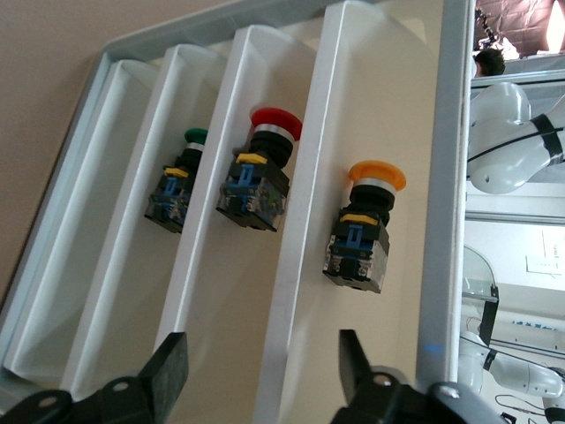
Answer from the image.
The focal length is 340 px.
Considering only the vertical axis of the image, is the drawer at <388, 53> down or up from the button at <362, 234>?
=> up
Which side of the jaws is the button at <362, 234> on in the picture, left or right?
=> right
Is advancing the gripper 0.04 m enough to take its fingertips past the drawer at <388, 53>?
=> nope
